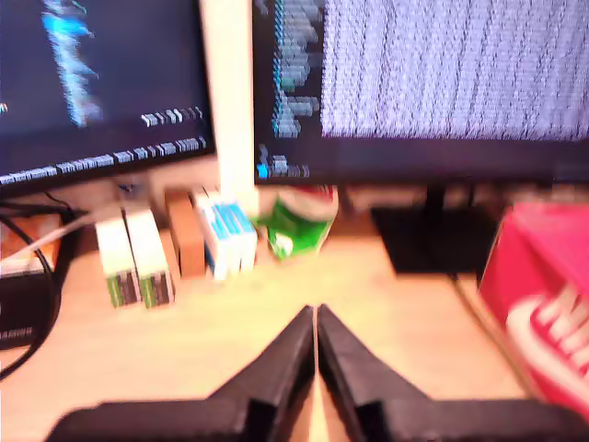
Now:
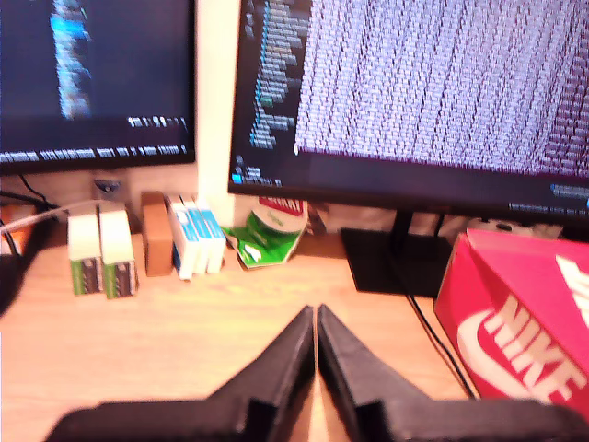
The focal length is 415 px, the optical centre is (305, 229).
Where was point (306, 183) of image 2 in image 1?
[335, 168]
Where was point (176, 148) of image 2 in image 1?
[195, 142]
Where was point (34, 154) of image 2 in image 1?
[52, 168]
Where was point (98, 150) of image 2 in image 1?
[116, 155]
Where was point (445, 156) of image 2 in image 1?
[485, 128]
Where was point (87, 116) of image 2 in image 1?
[100, 121]
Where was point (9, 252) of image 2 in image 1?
[42, 268]
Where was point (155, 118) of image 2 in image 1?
[169, 112]
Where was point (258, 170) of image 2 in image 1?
[283, 158]
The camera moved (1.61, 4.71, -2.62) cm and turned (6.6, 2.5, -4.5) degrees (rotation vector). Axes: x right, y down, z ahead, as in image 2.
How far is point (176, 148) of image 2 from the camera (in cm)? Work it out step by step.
Match in image 1: (195, 142)
Lens distortion: small
Corrected for the turn = (195, 142) rotated by (-6.6, -2.5, 4.5) degrees = (183, 181)
Disparity in y = 181 - 148 = 33 px
Pixels from centre = 181 - 229 = -48 px
Depth = (focal length × move down - pixels from centre × move ahead) / disparity = (415 × 4.71 - (-48) × (-2.62)) / 33 = (1954.65 - 125.76) / 33 = 1828.89 / 33 = 55.4 cm
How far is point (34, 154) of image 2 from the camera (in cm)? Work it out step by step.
Match in image 1: (52, 168)
Lens distortion: small
Corrected for the turn = (52, 168) rotated by (-6.6, -2.5, 4.5) degrees = (34, 195)
Disparity in y = 195 - 154 = 41 px
Pixels from centre = 195 - 229 = -34 px
Depth = (focal length × move down - pixels from centre × move ahead) / disparity = (415 × 4.71 - (-34) × (-2.62)) / 41 = (1954.65 - 89.08) / 41 = 1865.57 / 41 = 45.5 cm
